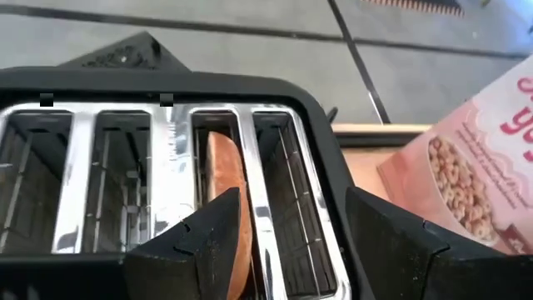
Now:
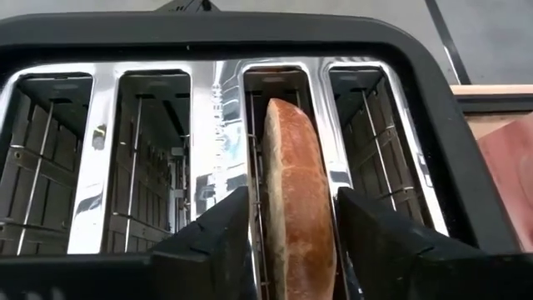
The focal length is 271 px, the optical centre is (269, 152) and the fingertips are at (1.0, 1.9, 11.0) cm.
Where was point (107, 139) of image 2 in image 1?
[85, 161]
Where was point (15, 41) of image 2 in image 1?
[13, 85]
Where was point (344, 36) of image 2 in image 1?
[263, 90]
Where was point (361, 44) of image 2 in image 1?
[275, 96]
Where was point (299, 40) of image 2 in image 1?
[231, 92]
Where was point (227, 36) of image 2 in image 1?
[179, 87]
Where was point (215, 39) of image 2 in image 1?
[170, 89]
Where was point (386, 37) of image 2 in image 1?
[291, 92]
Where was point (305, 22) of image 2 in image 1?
[235, 80]
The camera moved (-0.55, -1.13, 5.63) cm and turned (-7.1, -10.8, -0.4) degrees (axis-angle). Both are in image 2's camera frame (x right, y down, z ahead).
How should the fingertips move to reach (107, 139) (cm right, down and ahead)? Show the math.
Same point in image 1: (85, 161)
Lens distortion: small
Corrected for the turn = (85, 161) rotated by (7.1, 10.8, 0.4) degrees = (151, 127)
Parallax in x = 151 - 107 = 44 px
Pixels from centre = 151 - 269 = -118 px
Depth = (focal length * move right - pixels from centre * move ahead) / parallax = (271 * (-0.55) - (-118) * 5.63) / 44 = (-149.05 - (-664.34)) / 44 = 515.29 / 44 = 11.7 cm
Right of the camera = (x - centre x) * depth / focal length = (107 - 269) * 11.7 / 271 = -7.0 cm
Down from the camera = (y - centre y) * depth / focal length = (139 - 152) * 11.7 / 271 = -0.6 cm
Offset = (right, down, depth) - fingertips = (-7.0, -0.6, 11.7) - (1.0, 1.9, 11.0) = (-8.0, -2.5, 0.7) cm
Between the fingers? no
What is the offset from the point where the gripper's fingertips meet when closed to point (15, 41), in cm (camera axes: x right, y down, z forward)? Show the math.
Same point in image 1: (13, 85)
Lens distortion: small
Corrected for the turn = (13, 85) rotated by (7.1, 10.8, 0.4) degrees = (90, 59)
Parallax in x = 90 - 15 = 75 px
Pixels from centre = 90 - 269 = -179 px
Depth = (focal length * move right - pixels from centre * move ahead) / parallax = (271 * (-0.55) - (-179) * 5.63) / 75 = (-149.05 - (-1007.77)) / 75 = 858.72 / 75 = 11.4 cm
Right of the camera = (x - centre x) * depth / focal length = (15 - 269) * 11.4 / 271 = -10.7 cm
Down from the camera = (y - centre y) * depth / focal length = (41 - 152) * 11.4 / 271 = -4.7 cm
Offset = (right, down, depth) - fingertips = (-10.7, -4.7, 11.4) - (1.0, 1.9, 11.0) = (-11.7, -6.6, 0.4) cm
Between the fingers? no
